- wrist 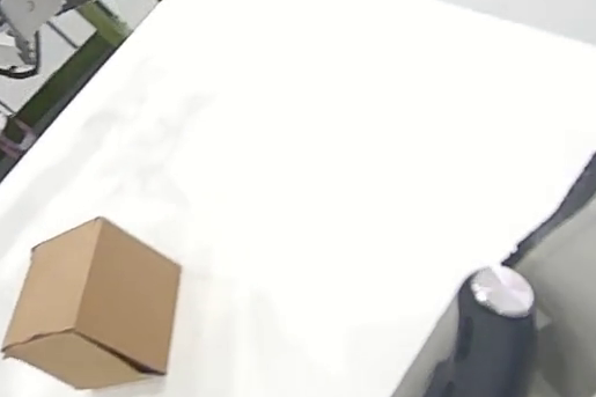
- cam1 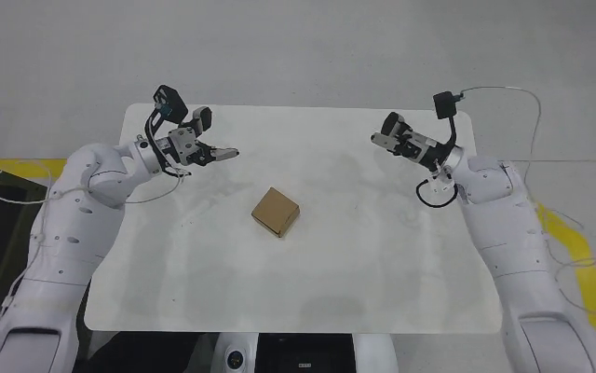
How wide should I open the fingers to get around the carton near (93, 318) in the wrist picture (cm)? ~11.0 cm.
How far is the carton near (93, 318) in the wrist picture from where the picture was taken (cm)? ~33.8 cm.
